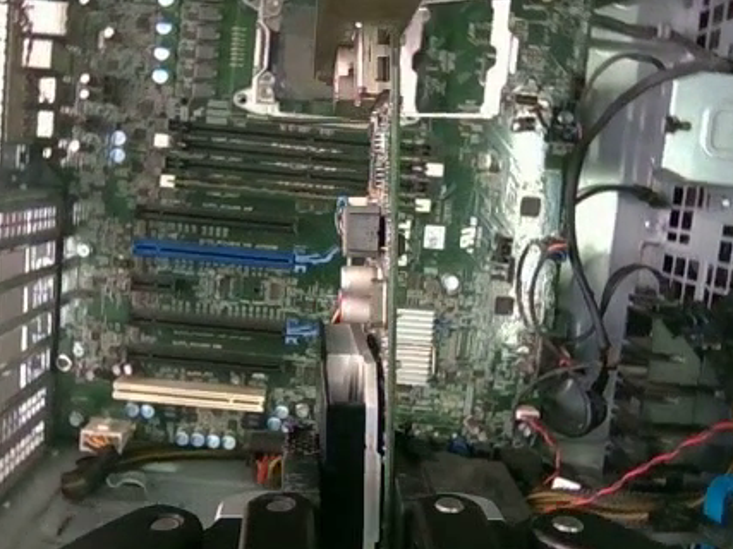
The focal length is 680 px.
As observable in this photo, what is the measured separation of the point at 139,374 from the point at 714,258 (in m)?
0.317

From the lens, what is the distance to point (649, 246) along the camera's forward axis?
1.350 feet

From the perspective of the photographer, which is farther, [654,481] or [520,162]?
[520,162]

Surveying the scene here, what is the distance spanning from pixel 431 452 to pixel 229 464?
4.60 inches

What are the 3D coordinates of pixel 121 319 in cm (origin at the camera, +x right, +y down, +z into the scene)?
(-14.1, 2.6, 38.2)

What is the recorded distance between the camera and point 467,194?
0.385 metres

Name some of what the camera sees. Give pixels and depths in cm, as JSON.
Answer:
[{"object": "motherboard", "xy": [220, 153], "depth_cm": 37.0}, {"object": "gpu", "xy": [352, 404], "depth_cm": 13.3}]

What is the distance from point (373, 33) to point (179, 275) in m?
0.270

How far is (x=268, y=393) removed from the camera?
391 mm

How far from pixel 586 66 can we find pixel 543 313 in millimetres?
141

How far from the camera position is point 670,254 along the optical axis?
1.308ft

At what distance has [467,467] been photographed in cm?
37.1

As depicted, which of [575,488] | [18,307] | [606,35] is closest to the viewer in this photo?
[18,307]

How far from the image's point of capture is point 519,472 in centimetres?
37.7

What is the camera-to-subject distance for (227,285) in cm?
38.2

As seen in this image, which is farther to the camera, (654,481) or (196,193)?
(196,193)

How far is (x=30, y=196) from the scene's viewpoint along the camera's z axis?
12.81 inches

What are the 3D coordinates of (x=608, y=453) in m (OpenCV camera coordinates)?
(0.126, 0.094, 0.365)
